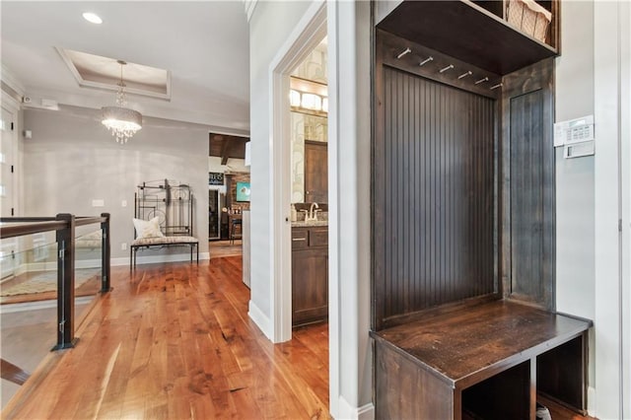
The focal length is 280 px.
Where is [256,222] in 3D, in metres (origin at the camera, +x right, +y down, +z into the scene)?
(-0.54, 0.11, 2.62)

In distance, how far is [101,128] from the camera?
505 cm

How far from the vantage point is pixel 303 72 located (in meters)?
3.11

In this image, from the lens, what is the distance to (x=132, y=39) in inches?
126

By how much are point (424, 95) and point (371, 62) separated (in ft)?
1.26

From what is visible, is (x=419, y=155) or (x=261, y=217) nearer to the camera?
(x=419, y=155)

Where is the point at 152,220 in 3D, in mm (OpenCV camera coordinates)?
(-2942, 187, 5117)

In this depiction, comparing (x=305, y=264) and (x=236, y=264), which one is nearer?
(x=305, y=264)

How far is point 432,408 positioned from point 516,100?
5.83ft

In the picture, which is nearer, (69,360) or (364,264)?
(364,264)

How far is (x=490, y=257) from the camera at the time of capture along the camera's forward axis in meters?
1.79

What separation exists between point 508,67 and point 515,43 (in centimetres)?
28

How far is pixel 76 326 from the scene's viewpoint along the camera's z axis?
2451 mm

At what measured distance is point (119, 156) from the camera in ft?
16.9

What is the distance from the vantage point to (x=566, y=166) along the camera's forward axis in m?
1.52

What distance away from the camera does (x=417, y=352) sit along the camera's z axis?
1153 millimetres

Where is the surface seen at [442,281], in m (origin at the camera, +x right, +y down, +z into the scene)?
(0.71, 0.40, 1.60)

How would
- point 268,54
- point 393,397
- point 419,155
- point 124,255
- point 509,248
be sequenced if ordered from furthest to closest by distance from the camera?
1. point 124,255
2. point 268,54
3. point 509,248
4. point 419,155
5. point 393,397

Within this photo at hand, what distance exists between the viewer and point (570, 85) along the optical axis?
59.3 inches

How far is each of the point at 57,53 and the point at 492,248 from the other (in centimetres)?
511

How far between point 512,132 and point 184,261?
5544 millimetres

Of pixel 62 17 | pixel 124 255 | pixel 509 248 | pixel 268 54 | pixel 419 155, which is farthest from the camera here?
pixel 124 255

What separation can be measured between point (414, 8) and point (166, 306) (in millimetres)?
3268
